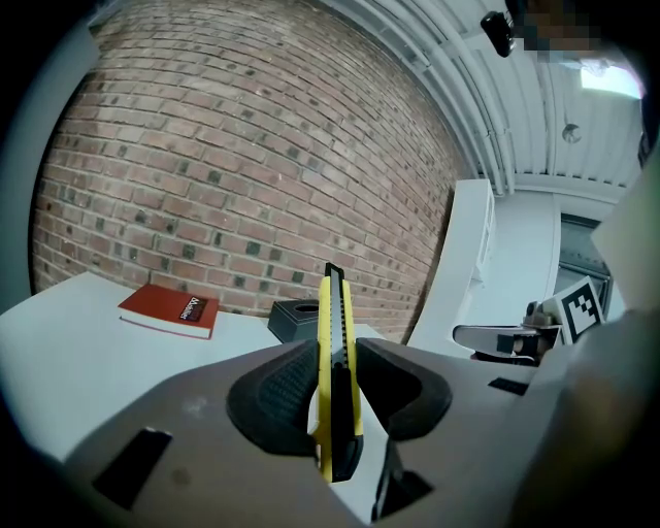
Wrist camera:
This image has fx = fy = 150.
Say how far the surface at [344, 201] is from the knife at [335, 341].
About 57.0 cm.
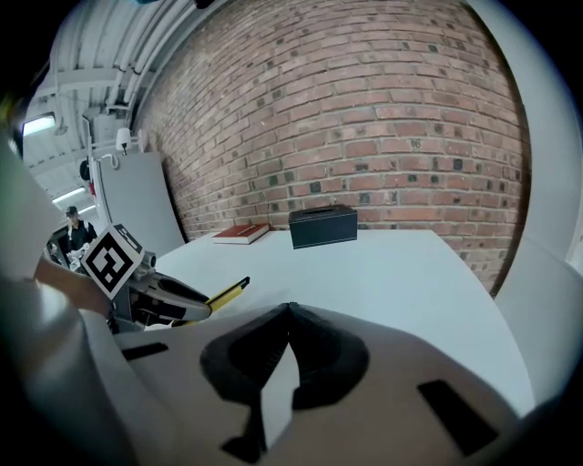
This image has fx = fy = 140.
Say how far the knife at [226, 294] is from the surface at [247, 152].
About 59.0 cm.
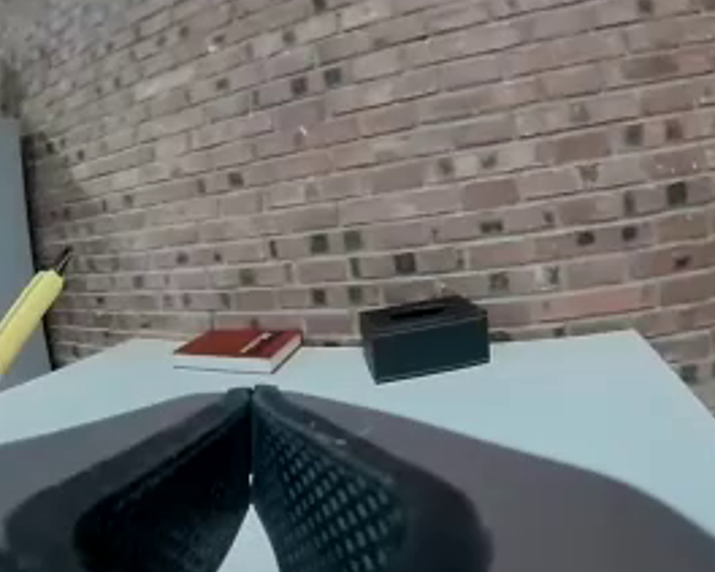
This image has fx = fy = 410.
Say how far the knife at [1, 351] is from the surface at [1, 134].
About 124.6 cm.
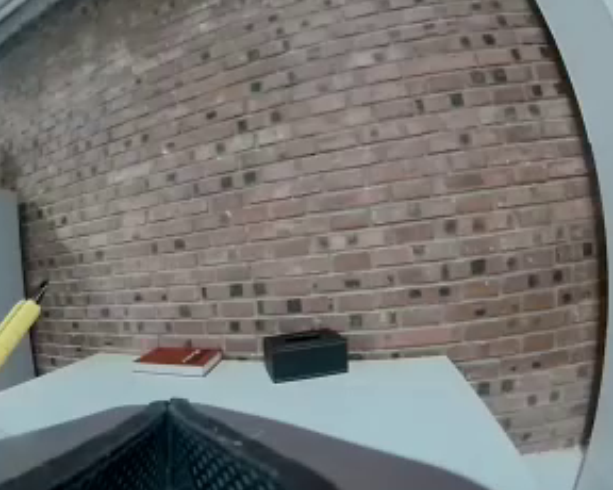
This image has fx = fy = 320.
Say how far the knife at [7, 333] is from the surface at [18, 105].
About 170.3 cm.
